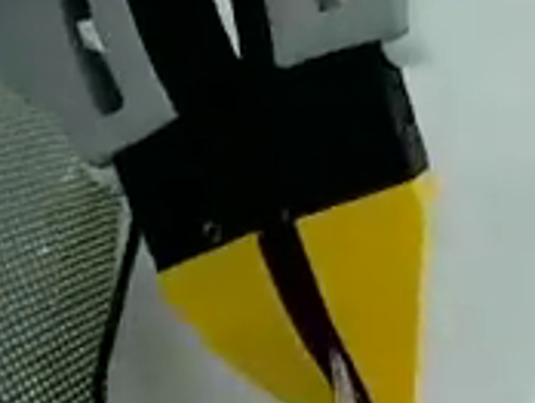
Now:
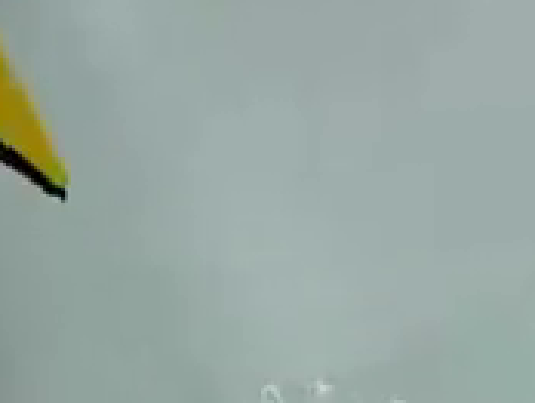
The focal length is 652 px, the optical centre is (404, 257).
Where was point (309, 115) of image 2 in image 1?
out of view
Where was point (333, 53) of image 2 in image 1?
out of view
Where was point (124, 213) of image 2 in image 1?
out of view
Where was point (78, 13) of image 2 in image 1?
out of view
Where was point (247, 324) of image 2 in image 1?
out of view
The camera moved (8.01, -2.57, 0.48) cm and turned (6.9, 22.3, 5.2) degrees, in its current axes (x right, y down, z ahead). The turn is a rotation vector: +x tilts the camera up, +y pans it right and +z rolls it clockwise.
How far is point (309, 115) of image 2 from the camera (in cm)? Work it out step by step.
In image 1: out of view, so can't triangulate
Estimated depth ≈ 34.5 cm
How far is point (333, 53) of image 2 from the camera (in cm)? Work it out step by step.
In image 1: out of view, so can't triangulate
Estimated depth ≈ 39.7 cm
